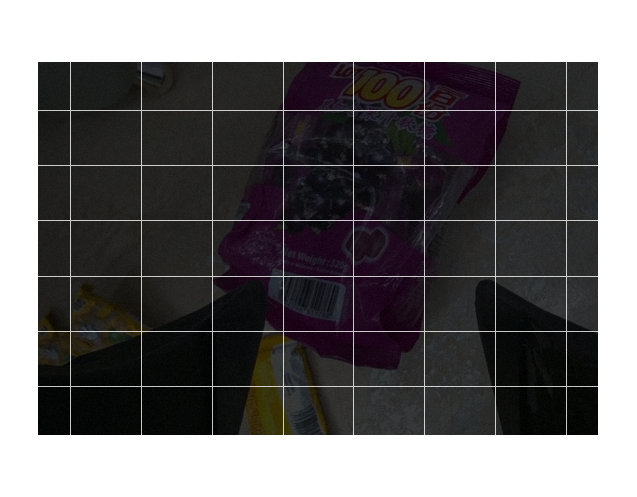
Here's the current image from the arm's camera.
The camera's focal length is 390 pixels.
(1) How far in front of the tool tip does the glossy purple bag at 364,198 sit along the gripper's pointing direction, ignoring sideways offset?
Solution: 2.8 inches
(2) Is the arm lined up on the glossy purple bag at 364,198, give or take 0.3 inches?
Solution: no
